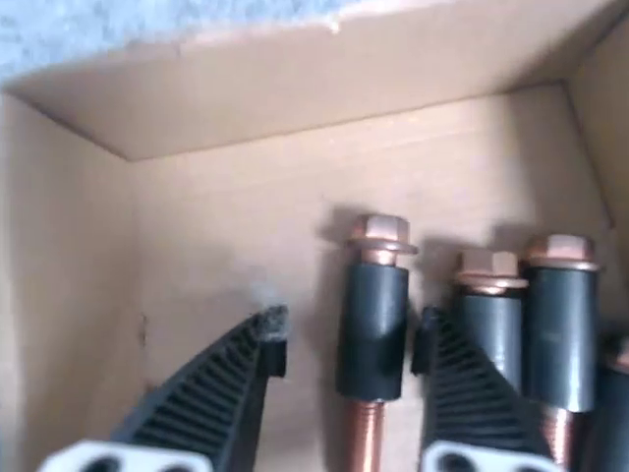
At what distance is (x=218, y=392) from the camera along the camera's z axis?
94 millimetres

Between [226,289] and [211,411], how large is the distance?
61 millimetres

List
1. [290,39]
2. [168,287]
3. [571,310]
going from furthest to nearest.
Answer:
[168,287], [571,310], [290,39]

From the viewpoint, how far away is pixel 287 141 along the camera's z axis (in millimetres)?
152

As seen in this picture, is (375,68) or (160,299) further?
(160,299)

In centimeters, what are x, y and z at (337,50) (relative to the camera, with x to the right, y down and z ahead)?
(0.3, -4.7, 11.3)

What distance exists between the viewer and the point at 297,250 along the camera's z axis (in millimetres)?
146

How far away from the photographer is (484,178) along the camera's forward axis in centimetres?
14.6

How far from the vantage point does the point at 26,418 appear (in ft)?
0.33

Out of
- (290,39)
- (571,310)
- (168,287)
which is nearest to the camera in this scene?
(290,39)

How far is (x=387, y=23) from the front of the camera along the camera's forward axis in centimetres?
10.6

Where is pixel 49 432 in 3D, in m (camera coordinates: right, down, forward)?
(-0.066, 0.046, 0.105)

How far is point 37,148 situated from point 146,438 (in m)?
0.08

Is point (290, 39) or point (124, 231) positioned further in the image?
point (124, 231)

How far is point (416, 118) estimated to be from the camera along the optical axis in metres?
0.15

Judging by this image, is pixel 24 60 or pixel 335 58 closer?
pixel 335 58

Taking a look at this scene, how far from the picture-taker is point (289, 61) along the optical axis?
0.11 metres

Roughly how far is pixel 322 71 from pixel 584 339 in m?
0.10

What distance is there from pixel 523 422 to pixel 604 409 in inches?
2.25

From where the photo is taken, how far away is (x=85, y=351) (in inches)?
4.80

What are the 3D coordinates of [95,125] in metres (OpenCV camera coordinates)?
(-0.066, -0.032, 0.127)

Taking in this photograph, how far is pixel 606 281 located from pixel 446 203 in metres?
0.06

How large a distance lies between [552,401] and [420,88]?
0.10 m
